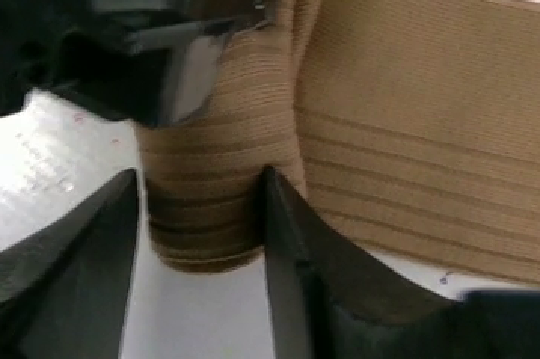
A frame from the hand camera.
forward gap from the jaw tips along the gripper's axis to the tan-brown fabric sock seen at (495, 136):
0.9 in
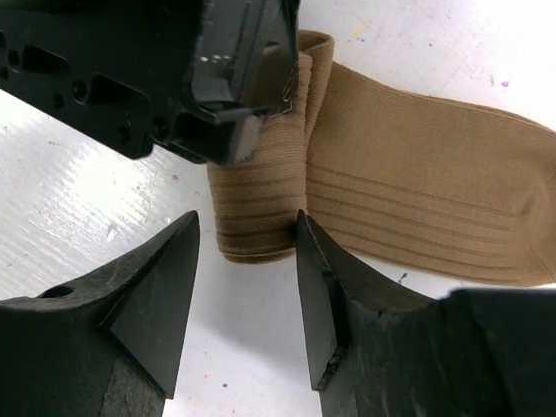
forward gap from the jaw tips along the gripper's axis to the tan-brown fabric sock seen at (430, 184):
1.2 in
